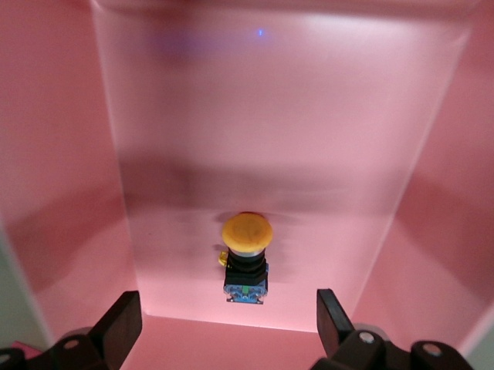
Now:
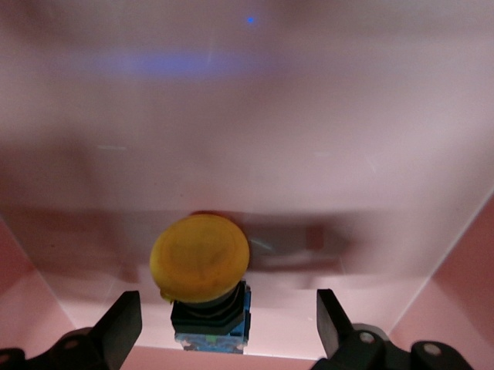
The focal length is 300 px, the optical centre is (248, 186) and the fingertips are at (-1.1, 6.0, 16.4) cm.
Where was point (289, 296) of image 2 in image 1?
[292, 272]
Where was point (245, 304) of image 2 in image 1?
[266, 270]
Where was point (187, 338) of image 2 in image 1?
[231, 290]
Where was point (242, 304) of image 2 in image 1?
[265, 268]
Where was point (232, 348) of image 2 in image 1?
[256, 299]
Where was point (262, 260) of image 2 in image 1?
[277, 247]
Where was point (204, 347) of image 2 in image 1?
[240, 298]
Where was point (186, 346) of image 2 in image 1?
[228, 298]
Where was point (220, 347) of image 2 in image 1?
[249, 298]
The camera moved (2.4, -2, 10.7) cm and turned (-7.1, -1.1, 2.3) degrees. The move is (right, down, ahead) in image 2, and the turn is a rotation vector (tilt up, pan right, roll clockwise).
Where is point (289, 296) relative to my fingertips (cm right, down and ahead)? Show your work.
Same point in image 1: (292, 272)
Lens distortion: small
Without the rotation = (292, 272) rotated by (7.1, 1.1, -2.3) degrees = (299, 231)
Parallax in y = 231 - 296 = -65 px
Pixels from centre = 231 - 186 = 45 px
Depth = (focal length * move down - pixels from centre * move ahead) / parallax = (300 * (-2) - 45 * 10.7) / (-65) = (-600 - 481.5) / (-65) = -1081.5 / (-65) = 16.6 cm
Right of the camera = (x - centre x) * depth / focal length = (289 - 248) * 16.6 / 300 = 2.3 cm
Down from the camera = (y - centre y) * depth / focal length = (296 - 186) * 16.6 / 300 = 6.1 cm
From the fingertips = (right, down, depth) - fingertips = (2.3, 6.1, 16.6) - (-1.1, 6.0, 16.4) = (3.4, 0.1, 0.2) cm
Between the fingers? maybe
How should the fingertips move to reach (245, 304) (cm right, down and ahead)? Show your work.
Same point in image 1: (266, 270)
Lens distortion: small
Without the rotation = (266, 270) rotated by (7.1, 1.1, -2.3) degrees = (274, 230)
Parallax in y = 230 - 304 = -74 px
Pixels from centre = 230 - 186 = 44 px
Depth = (focal length * move down - pixels from centre * move ahead) / parallax = (300 * (-2) - 44 * 10.7) / (-74) = (-600 - 470.8) / (-74) = -1070.8 / (-74) = 14.5 cm
Right of the camera = (x - centre x) * depth / focal length = (245 - 248) * 14.5 / 300 = -0.1 cm
Down from the camera = (y - centre y) * depth / focal length = (304 - 186) * 14.5 / 300 = 5.7 cm
From the fingertips = (right, down, depth) - fingertips = (-0.1, 5.7, 14.5) - (-1.1, 6.0, 16.4) = (1.0, -0.3, -1.9) cm
Between the fingers? yes
